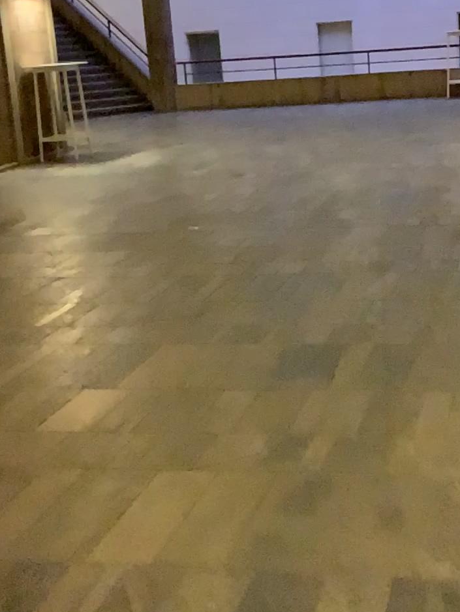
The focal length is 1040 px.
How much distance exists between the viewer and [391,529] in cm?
296

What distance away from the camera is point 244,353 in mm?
4714

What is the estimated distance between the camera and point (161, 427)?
3.93 m

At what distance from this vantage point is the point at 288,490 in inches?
129

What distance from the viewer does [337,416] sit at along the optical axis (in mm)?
3874

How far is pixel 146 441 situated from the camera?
150 inches
